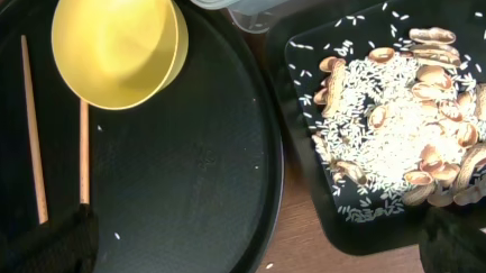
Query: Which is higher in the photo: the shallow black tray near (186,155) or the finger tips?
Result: The shallow black tray near (186,155)
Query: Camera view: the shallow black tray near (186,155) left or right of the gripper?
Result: Left
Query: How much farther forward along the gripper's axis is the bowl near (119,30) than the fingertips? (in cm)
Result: 26 centimetres
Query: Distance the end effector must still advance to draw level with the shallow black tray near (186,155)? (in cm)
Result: 21 centimetres
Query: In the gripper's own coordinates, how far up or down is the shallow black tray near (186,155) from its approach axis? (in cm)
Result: 12 centimetres down
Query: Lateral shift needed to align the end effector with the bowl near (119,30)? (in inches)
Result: 5 inches left
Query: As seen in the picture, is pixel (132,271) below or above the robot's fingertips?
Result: Below
